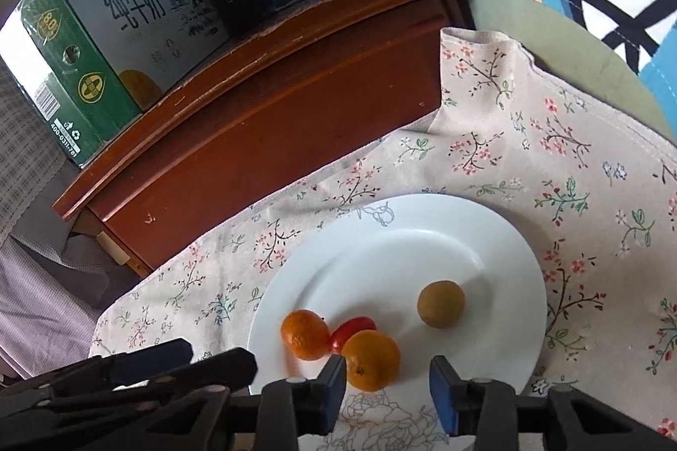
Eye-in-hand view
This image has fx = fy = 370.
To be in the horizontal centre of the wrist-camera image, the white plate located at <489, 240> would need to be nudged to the left.
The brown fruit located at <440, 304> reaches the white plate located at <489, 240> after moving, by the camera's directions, 3.7 cm to the right, 3.9 cm up and 2.8 cm forward.
